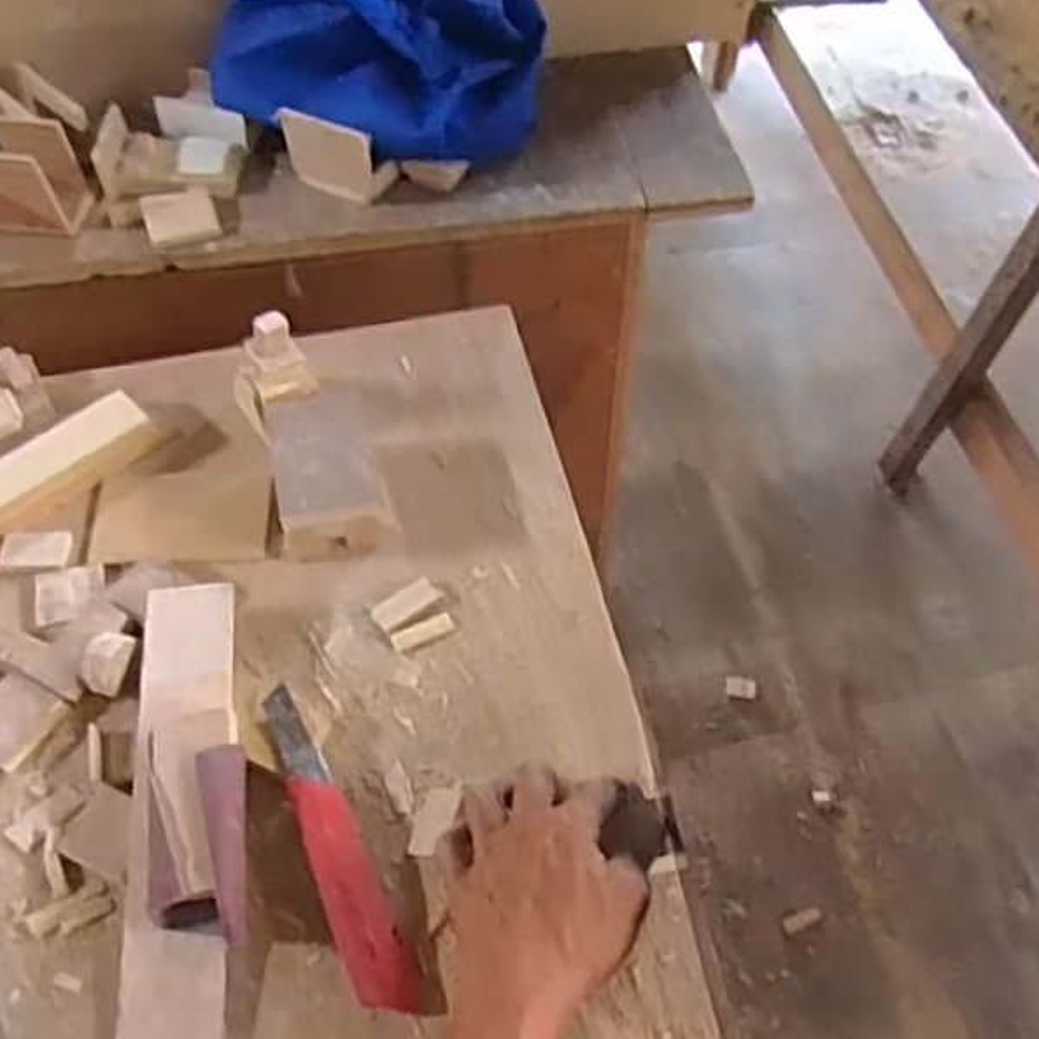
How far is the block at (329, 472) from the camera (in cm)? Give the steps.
Edges: (323, 386), (352, 552)
True size: about 11.0 cm
Apparent size = sqrt((352 - 323)^2 + (552 - 386)^2) = 169 px
Focal length: about 1040 px
Depth = focal length * true size / apparent size = 1040 * 11.0 / 169 = 67.7 cm
